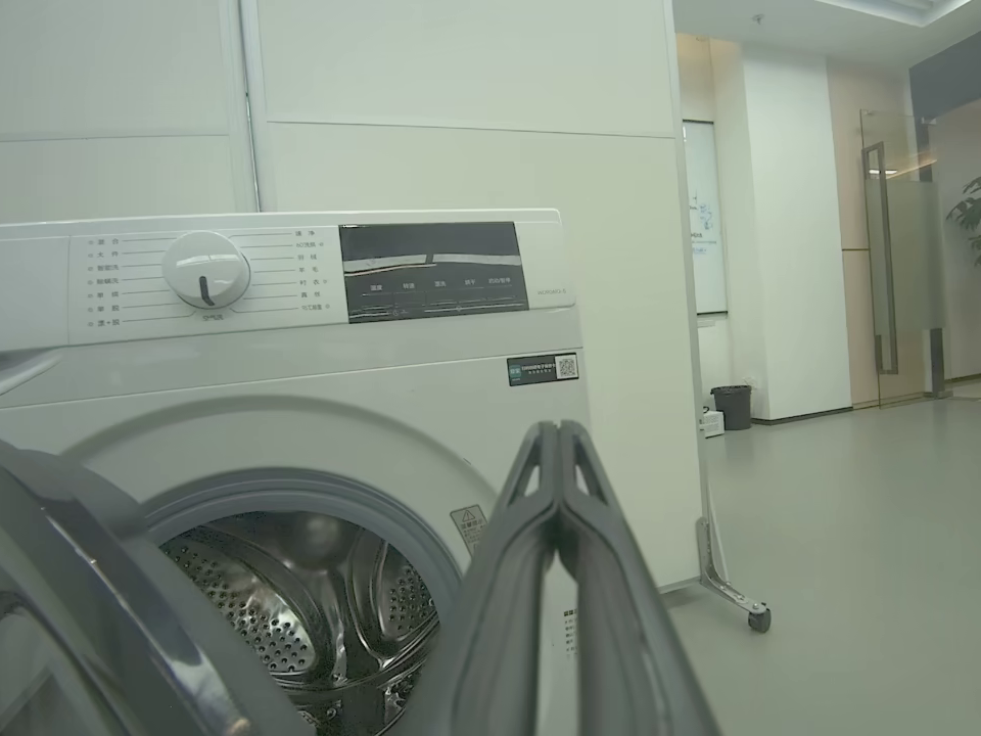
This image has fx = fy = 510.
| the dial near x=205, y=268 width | 5.1 cm. |
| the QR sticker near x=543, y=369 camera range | 40.6 cm. |
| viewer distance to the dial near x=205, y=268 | 31.6 cm. |
